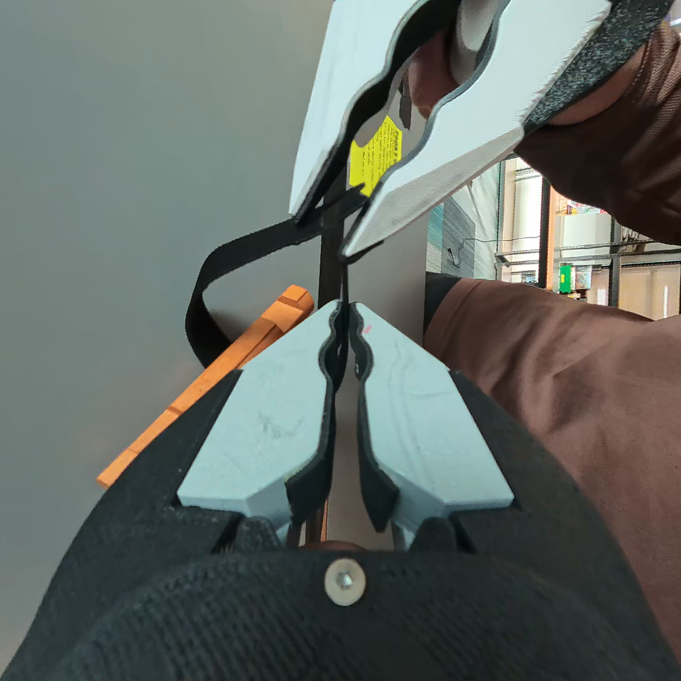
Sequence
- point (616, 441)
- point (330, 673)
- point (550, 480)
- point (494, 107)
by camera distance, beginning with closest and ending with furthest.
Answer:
point (330, 673) → point (550, 480) → point (494, 107) → point (616, 441)

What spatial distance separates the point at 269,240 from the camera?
0.412 feet

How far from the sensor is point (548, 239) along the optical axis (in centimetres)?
226.8

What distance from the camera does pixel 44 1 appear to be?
10.9 cm

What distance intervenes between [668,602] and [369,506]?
0.822ft

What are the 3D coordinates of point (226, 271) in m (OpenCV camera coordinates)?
(-0.046, -0.028, 0.142)

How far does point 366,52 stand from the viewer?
10.2 cm

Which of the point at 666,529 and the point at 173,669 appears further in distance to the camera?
the point at 666,529

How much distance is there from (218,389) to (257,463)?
0.026 m

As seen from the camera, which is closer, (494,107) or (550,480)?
(550,480)

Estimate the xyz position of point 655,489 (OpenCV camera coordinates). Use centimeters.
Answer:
(19.9, 9.4, 21.7)

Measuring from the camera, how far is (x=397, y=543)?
0.314 metres

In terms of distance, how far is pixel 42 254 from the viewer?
111 mm

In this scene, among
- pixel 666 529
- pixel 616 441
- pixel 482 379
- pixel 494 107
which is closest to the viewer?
pixel 494 107

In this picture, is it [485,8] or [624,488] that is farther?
[624,488]

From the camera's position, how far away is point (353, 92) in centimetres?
10.3

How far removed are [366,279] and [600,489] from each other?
8.58 inches

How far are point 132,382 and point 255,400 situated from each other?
75 mm

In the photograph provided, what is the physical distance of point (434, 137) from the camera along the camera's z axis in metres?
0.102

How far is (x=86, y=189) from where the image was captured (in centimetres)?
12.0

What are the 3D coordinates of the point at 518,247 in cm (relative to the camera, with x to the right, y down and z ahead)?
(219.3, -115.0, 425.6)

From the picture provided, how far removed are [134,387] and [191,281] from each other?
0.049 m

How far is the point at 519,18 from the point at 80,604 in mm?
164
